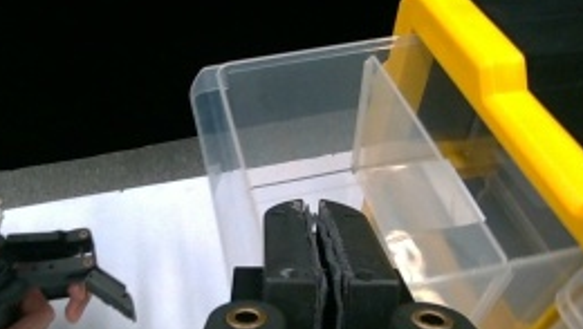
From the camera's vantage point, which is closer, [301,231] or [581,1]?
[301,231]

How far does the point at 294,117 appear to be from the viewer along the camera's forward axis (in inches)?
9.09

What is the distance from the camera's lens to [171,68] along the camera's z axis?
107.8 centimetres

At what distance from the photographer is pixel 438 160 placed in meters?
0.175

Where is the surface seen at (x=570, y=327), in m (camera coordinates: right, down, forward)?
(0.078, 0.046, 0.137)

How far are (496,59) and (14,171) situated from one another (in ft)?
4.349

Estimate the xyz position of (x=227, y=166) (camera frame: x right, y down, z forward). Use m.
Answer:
(-0.023, 0.001, 0.172)

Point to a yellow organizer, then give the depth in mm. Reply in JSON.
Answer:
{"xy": [572, 182], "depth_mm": 145}

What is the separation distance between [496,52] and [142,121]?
110.2 cm

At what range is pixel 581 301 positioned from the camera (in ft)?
0.452

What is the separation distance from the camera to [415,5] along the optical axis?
213 mm

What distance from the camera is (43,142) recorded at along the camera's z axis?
45.77 inches

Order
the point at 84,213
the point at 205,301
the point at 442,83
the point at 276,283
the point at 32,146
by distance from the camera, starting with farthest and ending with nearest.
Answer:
1. the point at 32,146
2. the point at 84,213
3. the point at 205,301
4. the point at 442,83
5. the point at 276,283

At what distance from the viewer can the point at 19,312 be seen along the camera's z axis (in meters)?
0.335

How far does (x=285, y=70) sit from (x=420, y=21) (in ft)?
0.193

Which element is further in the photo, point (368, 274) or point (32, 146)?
point (32, 146)

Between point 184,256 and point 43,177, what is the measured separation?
38.33 inches

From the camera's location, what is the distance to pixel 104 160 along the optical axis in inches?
51.33
